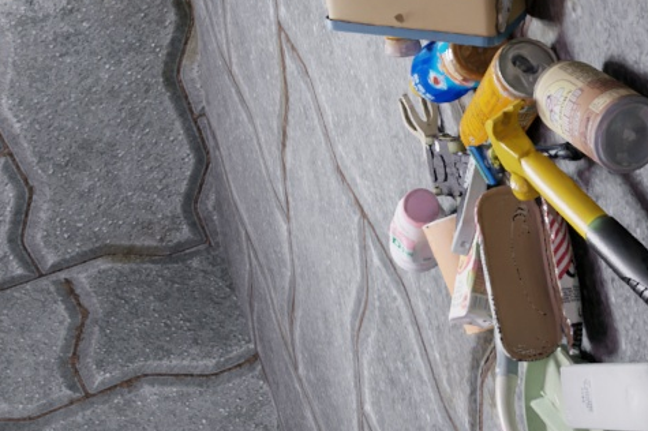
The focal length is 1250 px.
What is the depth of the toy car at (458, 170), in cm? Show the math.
Edges: (428, 171), (501, 171)
Real size ≈ 7.7 cm
Size in pixels = 501 - 428 = 73 px
Depth = focal length × real size / size in pixels = 1250 × 7.7 / 73 = 131.8 cm
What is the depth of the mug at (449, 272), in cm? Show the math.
Edges: (438, 218), (476, 334)
Real size ≈ 12.6 cm
Size in pixels = √((476 - 438)² + (334 - 218)²) = 122 px
Depth = focal length × real size / size in pixels = 1250 × 12.6 / 122 = 129.1 cm
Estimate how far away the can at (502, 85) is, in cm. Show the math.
Edges: (533, 39), (478, 145)
Real size ≈ 10.7 cm
Size in pixels = √((533 - 478)² + (145 - 39)²) = 119 px
Depth = focal length × real size / size in pixels = 1250 × 10.7 / 119 = 112.4 cm
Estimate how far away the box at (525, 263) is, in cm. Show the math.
Edges: (506, 187), (517, 361)
Real size ≈ 15.6 cm
Size in pixels = √((517 - 506)² + (361 - 187)²) = 174 px
Depth = focal length × real size / size in pixels = 1250 × 15.6 / 174 = 112.1 cm
